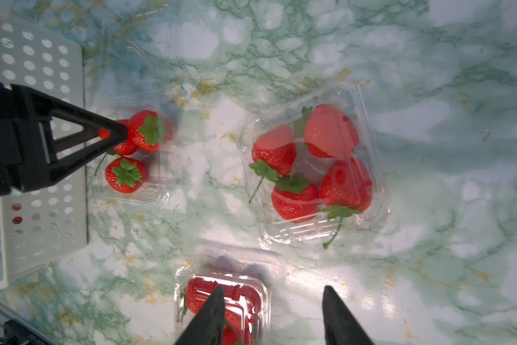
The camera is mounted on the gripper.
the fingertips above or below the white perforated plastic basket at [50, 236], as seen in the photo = below
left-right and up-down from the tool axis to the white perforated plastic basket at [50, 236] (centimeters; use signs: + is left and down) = [26.9, 8.2]
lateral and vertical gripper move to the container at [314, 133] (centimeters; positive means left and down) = [-3.4, -4.9]
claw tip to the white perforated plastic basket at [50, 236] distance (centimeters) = 31.1
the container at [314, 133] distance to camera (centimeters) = 15.3
